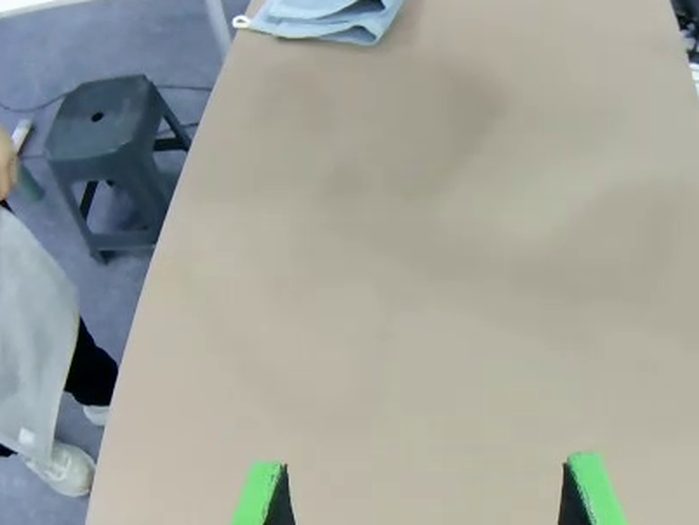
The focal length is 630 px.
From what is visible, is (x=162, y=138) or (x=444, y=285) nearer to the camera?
(x=444, y=285)

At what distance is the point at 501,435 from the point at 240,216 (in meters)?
0.341

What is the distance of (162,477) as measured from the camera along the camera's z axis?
20.34 inches

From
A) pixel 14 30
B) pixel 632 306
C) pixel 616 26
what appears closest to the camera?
pixel 632 306

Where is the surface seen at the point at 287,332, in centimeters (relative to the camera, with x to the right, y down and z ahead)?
(-5.7, 6.4, 57.5)

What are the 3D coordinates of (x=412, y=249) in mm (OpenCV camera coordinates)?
(61, -13, 608)

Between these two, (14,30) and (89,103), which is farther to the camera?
(14,30)

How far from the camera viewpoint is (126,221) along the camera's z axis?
178.8 cm

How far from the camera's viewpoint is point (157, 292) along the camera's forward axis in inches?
24.25

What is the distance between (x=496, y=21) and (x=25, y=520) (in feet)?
5.004

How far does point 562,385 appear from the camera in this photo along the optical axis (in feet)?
1.709

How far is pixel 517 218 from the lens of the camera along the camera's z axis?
2.018 feet

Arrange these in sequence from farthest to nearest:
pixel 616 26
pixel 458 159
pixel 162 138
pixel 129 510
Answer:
pixel 162 138, pixel 616 26, pixel 458 159, pixel 129 510

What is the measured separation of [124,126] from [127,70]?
89.3 cm

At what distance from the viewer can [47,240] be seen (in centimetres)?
180.6

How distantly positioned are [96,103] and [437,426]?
133.0cm

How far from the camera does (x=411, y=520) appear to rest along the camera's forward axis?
0.477 m

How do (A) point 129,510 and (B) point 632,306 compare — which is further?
(B) point 632,306

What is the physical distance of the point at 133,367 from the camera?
57.6cm

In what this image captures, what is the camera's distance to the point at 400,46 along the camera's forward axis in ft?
2.509

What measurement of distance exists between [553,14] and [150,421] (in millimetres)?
701

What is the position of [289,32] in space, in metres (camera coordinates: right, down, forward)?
(-0.083, -0.301, 0.788)

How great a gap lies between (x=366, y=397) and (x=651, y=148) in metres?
0.424
